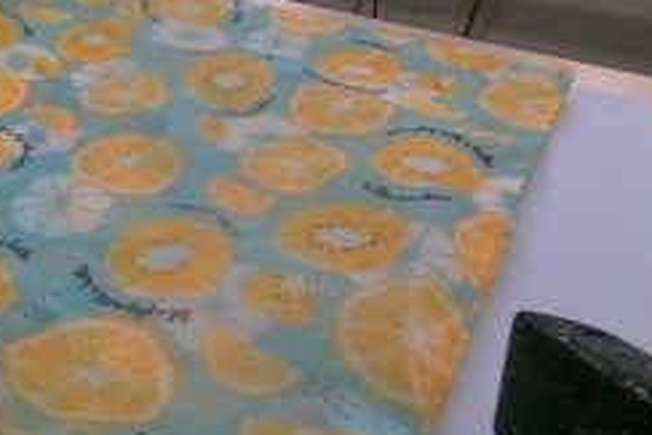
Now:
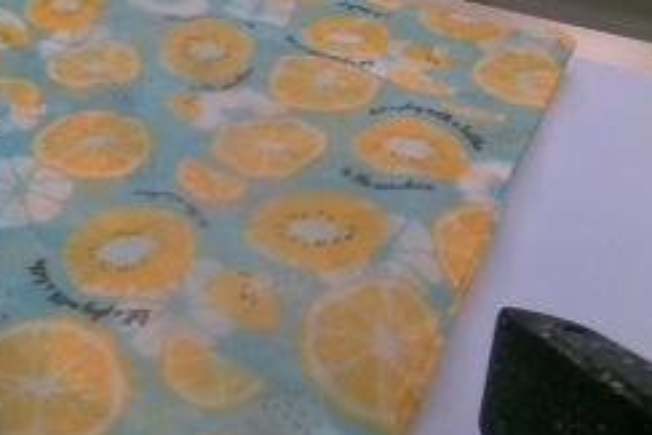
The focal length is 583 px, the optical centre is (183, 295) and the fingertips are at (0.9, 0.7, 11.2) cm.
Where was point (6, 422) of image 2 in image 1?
[65, 405]
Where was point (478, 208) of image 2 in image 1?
[493, 217]
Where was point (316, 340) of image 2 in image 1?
[350, 333]
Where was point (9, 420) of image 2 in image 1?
[67, 403]
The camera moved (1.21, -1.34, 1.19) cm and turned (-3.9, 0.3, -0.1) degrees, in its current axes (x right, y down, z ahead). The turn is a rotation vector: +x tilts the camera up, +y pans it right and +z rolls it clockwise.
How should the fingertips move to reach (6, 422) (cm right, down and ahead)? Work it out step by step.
Same point in image 1: (65, 405)
Lens distortion: small
Corrected for the turn = (65, 405) rotated by (3.9, -0.3, 0.1) degrees = (63, 364)
Disparity in y = 364 − 422 = -58 px
Pixels from centre = 364 − 295 = 69 px
Depth = (focal length × move down − pixels from centre × move ahead) ÷ disparity = (583 × (-1.34) − 69 × 1.19) ÷ (-58) = (-781.22 − 82.11) ÷ (-58) = -863.33 ÷ (-58) = 14.9 cm
Right of the camera = (x − centre x) × depth ÷ focal length = (6 − 183) × 14.9 ÷ 583 = -4.5 cm
Down from the camera = (y − centre y) × depth ÷ focal length = (422 − 295) × 14.9 ÷ 583 = 3.2 cm
Offset = (right, down, depth) − fingertips = (-4.5, 3.2, 14.9) − (0.9, 0.7, 11.2) = (-5.4, 2.5, 3.7) cm
Would the fingertips close on that exact spot? no
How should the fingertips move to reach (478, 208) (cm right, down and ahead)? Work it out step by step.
Same point in image 1: (493, 217)
Lens distortion: small
Corrected for the turn = (493, 217) rotated by (3.9, -0.3, 0.1) degrees = (493, 177)
Disparity in y = 177 − 208 = -31 px
Pixels from centre = 177 − 295 = -118 px
Depth = (focal length × move down − pixels from centre × move ahead) ÷ disparity = (583 × (-1.34) − (-118) × 1.19) ÷ (-31) = (-781.22 − (-140.42)) ÷ (-31) = -640.8 ÷ (-31) = 20.7 cm
Right of the camera = (x − centre x) × depth ÷ focal length = (478 − 183) × 20.7 ÷ 583 = 10.5 cm
Down from the camera = (y − centre y) × depth ÷ focal length = (208 − 295) × 20.7 ÷ 583 = -3.1 cm
Offset = (right, down, depth) − fingertips = (10.5, -3.1, 20.7) − (0.9, 0.7, 11.2) = (9.6, -3.8, 9.5) cm
Would the fingertips close on that exact spot? no
